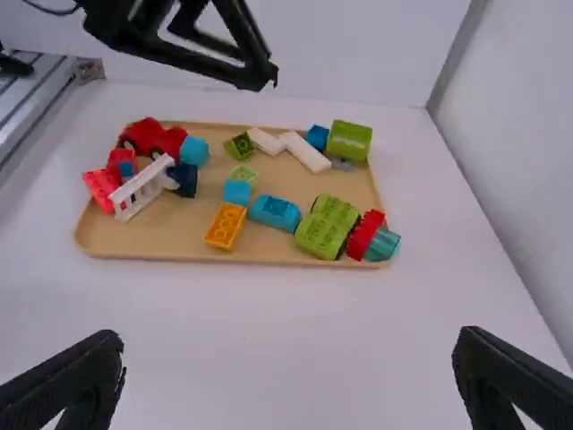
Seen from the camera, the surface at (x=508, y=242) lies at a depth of 505 mm.
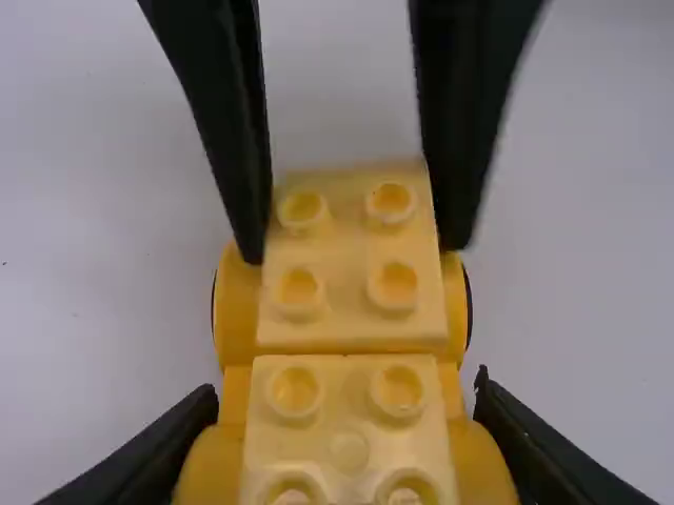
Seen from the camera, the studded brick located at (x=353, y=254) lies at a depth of 76 mm.
